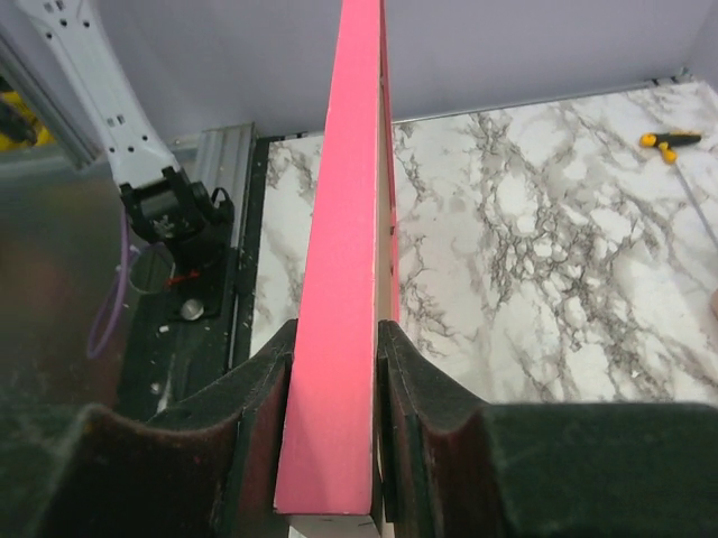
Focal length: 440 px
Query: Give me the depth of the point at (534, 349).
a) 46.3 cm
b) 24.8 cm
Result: a) 46.3 cm
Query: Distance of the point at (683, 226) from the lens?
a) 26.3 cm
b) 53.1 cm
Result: b) 53.1 cm
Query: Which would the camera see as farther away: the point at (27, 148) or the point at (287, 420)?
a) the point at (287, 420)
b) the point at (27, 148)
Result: b) the point at (27, 148)
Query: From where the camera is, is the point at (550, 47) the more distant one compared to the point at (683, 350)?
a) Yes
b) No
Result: a) Yes
